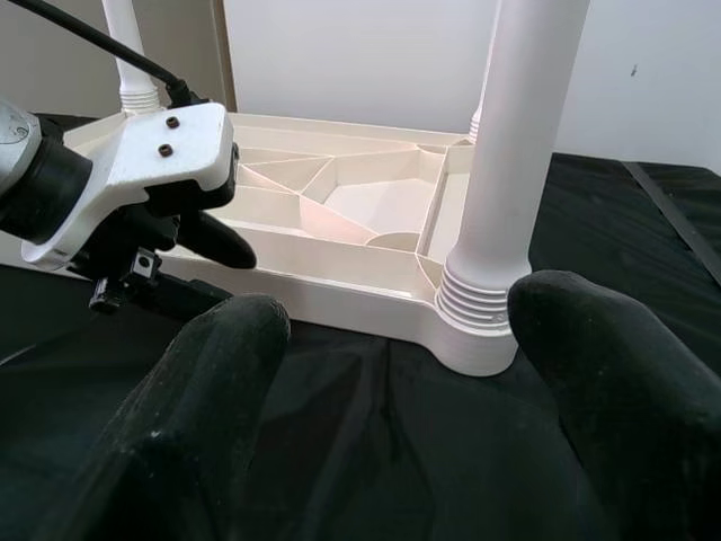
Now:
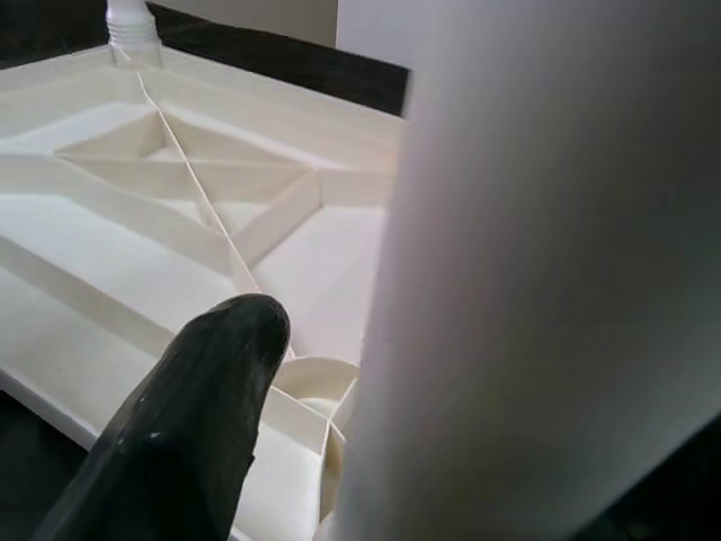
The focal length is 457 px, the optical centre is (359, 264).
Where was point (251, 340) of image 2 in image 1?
on the gripper
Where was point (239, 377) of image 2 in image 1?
on the gripper
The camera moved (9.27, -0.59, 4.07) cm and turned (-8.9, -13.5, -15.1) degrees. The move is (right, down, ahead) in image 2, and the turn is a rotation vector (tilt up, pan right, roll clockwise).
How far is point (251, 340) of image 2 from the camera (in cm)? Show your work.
In image 1: it moves with the camera, so can't triangulate
Depth ≈ 7.9 cm
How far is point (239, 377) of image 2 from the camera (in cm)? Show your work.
In image 1: it moves with the camera, so can't triangulate
Depth ≈ 7.3 cm
